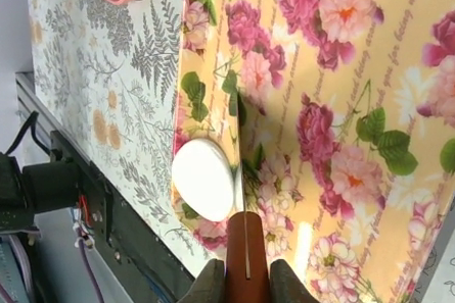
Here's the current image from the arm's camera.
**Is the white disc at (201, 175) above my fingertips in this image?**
Yes.

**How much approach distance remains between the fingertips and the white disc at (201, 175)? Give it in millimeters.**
Roughly 147 millimeters ahead of the tips.

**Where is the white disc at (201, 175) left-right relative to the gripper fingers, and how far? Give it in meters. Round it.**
0.04 meters left to line up with the white disc at (201, 175).

